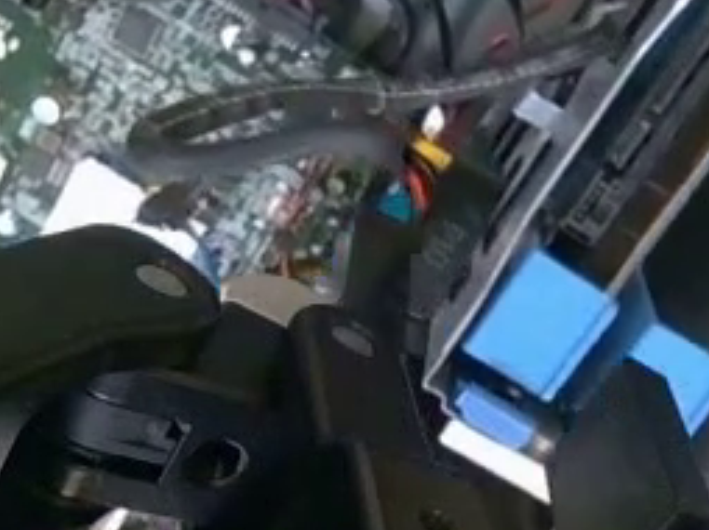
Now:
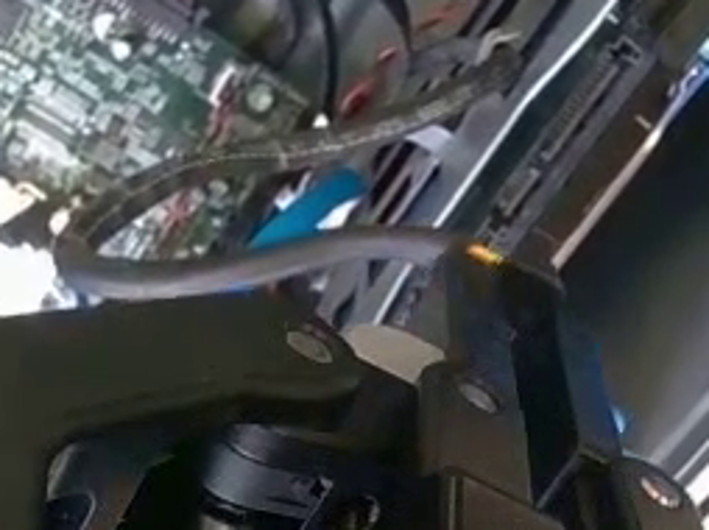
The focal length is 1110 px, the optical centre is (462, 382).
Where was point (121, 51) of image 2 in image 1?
[246, 60]
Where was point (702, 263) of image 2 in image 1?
out of view
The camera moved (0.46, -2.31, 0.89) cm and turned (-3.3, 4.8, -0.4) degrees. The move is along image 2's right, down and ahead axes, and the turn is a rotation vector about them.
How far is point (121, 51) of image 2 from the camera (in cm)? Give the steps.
In image 1: (246, 60)
Lens distortion: small
Corrected for the turn = (246, 60) rotated by (3.3, -4.8, 0.4) degrees = (145, -20)
Parallax in y = -20 − 51 = -71 px
Pixels from centre = -20 − 382 = -402 px
Depth = (focal length × move down − pixels from centre × move ahead) ÷ parallax = (1110 × (-2.31) − (-402) × 0.89) ÷ (-71) = (-2564.1 − (-357.78)) ÷ (-71) = -2206.32 ÷ (-71) = 31.1 cm
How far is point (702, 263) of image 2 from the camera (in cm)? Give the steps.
In image 1: out of view, so can't triangulate
Depth by eye ≈ 26.6 cm
